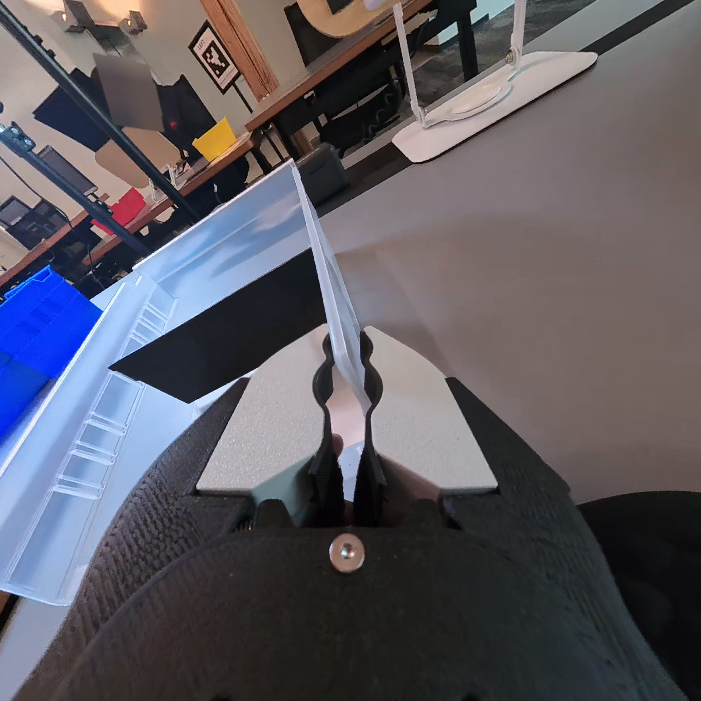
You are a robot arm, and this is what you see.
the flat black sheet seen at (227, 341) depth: 25 cm
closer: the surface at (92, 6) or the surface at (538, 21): the surface at (538, 21)
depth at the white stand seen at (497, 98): 38 cm
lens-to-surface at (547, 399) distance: 15 cm
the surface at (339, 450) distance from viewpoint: 19 cm
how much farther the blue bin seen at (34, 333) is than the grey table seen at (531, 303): 25 cm
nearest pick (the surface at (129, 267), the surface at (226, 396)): the surface at (226, 396)
